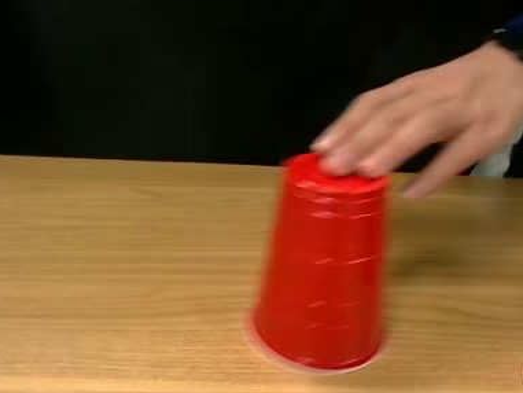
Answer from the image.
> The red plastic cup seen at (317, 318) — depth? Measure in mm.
Around 320mm.
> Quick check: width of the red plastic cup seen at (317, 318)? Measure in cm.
About 6.9cm across.
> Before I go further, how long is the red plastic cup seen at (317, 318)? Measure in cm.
Maybe 12.0cm.
